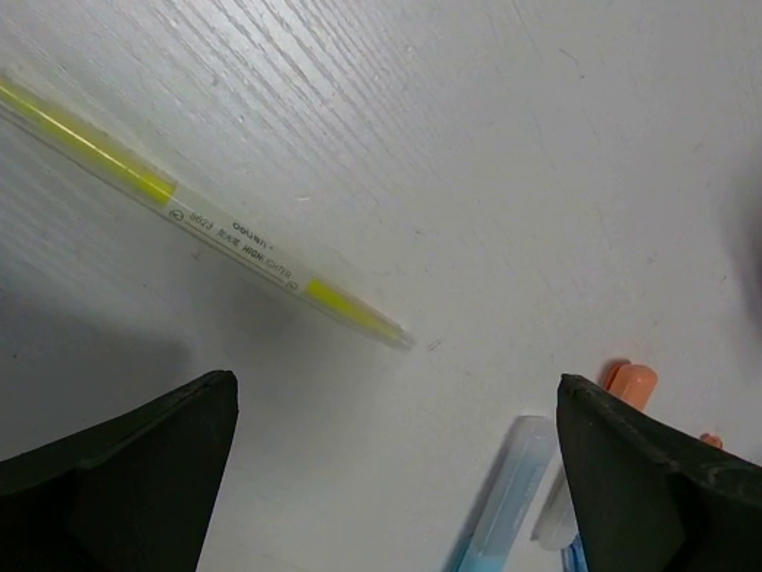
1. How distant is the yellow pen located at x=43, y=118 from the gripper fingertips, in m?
about 0.106 metres
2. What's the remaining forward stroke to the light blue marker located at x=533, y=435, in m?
about 0.050 metres
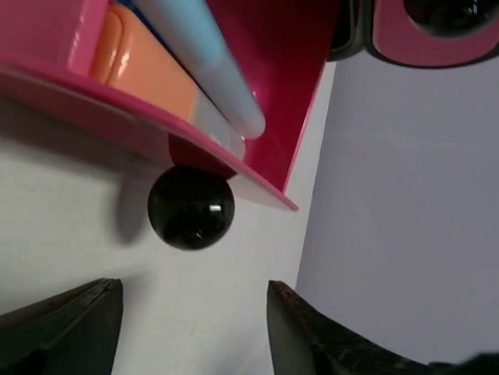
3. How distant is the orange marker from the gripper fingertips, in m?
about 0.081 metres
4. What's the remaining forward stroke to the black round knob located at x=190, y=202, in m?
about 0.014 metres
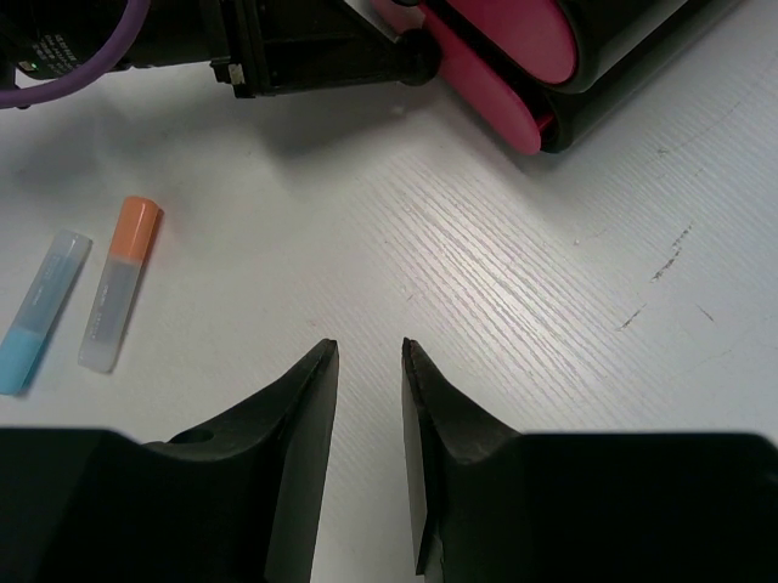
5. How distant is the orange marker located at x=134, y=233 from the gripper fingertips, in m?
about 0.240 metres
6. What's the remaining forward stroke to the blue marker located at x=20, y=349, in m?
about 0.090 metres
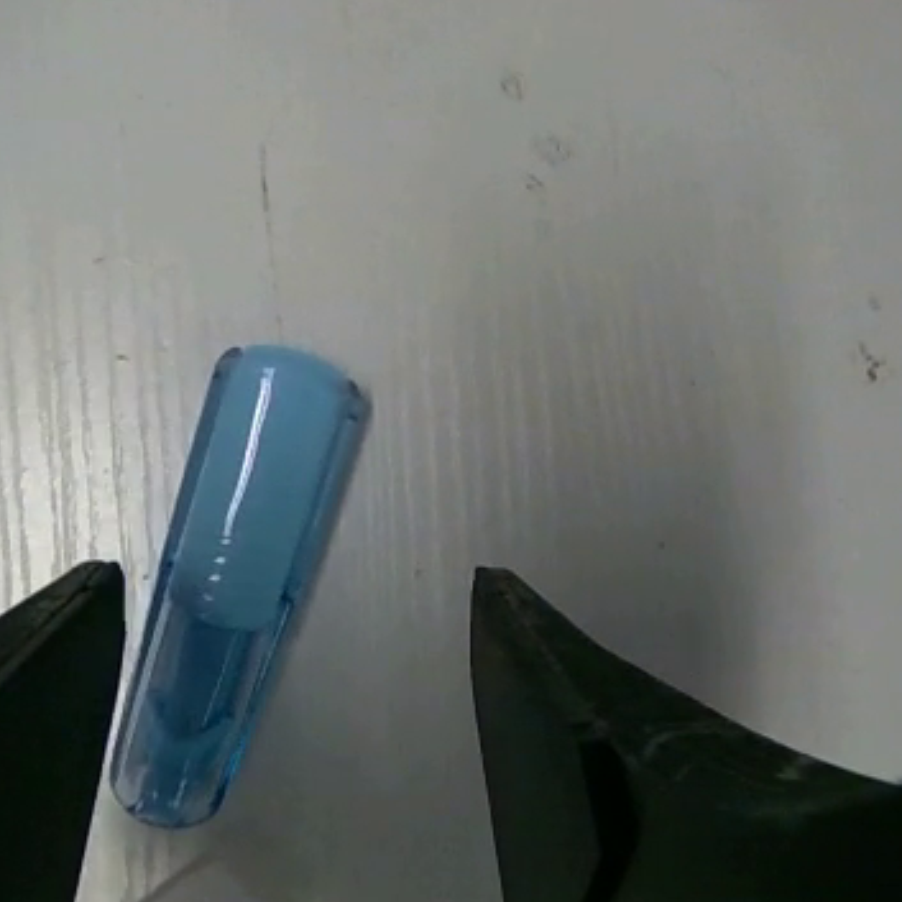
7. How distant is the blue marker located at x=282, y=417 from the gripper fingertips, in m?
about 0.035 metres
